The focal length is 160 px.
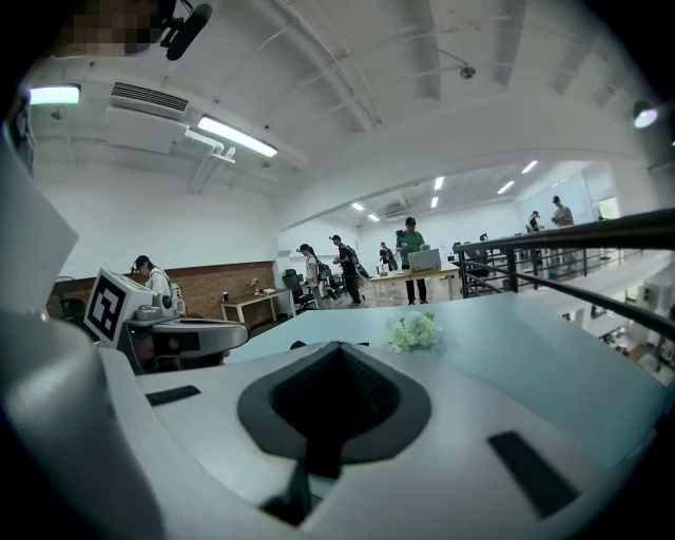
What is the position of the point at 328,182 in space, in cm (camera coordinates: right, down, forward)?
(-20.0, -162.2, 288.4)

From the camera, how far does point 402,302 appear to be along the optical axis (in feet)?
10.72

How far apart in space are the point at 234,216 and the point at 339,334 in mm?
3355

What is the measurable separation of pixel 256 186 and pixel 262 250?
4.960 feet

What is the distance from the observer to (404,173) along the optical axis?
7.290 ft

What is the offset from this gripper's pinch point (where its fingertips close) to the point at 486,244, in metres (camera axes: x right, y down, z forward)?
(1.268, -0.243, 0.958)

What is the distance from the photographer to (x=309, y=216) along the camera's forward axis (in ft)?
10.42

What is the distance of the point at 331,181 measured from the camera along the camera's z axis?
2851 millimetres

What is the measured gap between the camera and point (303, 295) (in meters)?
3.81

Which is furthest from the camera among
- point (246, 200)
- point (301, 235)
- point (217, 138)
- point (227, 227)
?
point (301, 235)

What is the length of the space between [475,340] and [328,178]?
10.589ft

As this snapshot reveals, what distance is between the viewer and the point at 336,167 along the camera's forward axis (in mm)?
2759

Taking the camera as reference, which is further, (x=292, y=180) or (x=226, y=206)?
(x=292, y=180)

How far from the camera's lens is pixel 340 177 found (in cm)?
275.4

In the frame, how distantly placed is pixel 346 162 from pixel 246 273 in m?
2.94

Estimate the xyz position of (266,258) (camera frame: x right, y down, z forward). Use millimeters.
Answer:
(-1635, -170, 3409)

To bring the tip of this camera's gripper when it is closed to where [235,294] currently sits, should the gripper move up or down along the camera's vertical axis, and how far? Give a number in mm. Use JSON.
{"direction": "down", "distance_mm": 498}

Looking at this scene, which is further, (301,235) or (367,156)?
(301,235)

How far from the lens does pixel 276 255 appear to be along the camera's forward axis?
3655 millimetres

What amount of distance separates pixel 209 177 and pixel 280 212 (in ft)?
5.81

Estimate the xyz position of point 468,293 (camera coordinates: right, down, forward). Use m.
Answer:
(1.918, 0.403, 1.955)

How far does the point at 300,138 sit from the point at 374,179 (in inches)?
61.12

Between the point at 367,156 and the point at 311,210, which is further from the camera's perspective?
the point at 311,210

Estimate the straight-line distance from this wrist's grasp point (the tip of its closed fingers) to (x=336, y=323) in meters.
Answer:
0.68

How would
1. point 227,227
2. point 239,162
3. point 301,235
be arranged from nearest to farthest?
point 239,162 → point 227,227 → point 301,235

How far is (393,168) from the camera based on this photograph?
228.5 cm

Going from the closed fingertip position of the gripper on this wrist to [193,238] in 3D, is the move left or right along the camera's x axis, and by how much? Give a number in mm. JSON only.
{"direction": "left", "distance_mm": 2474}
